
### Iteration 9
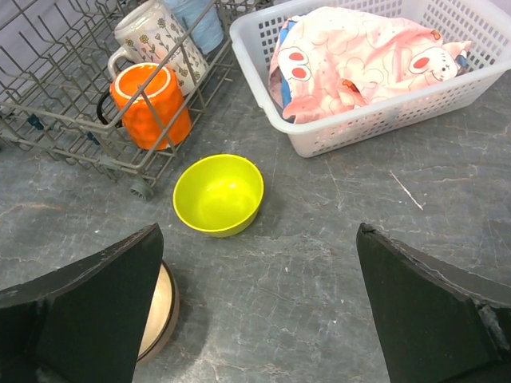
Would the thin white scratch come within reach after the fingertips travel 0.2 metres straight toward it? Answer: no
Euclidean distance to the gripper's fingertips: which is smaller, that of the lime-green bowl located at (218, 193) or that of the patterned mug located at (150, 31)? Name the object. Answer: the lime-green bowl
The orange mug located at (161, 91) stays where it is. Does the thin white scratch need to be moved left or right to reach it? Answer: left
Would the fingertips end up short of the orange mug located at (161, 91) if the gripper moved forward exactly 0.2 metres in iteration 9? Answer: yes
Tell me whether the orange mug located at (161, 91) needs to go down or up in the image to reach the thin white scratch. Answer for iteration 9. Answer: down

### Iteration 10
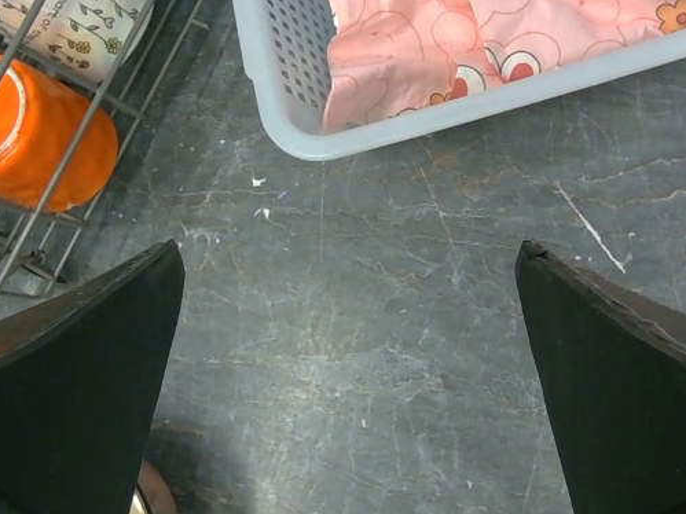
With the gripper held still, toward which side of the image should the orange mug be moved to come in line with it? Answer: right
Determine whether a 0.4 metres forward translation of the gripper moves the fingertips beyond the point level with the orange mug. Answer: yes
